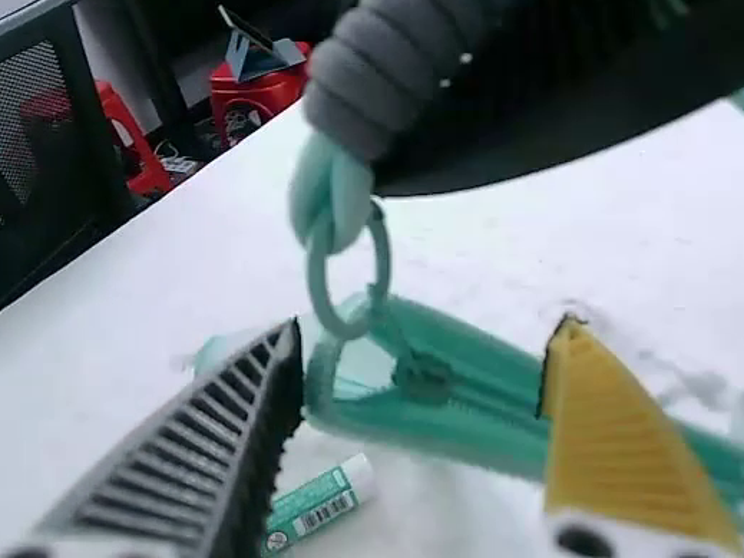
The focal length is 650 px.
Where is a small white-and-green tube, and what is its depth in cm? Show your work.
Pixel: (313, 509)
Endpoints: (301, 485), (326, 523)
Size in pixels = sqrt((326 - 301)^2 + (523 - 485)^2) = 45 px
Real size ≈ 2.0 cm
Depth = focal length * real size / size in pixels = 650 * 2.0 / 45 = 28.9 cm
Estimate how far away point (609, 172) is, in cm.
47.3
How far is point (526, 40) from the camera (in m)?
0.091
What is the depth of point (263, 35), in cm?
181.2
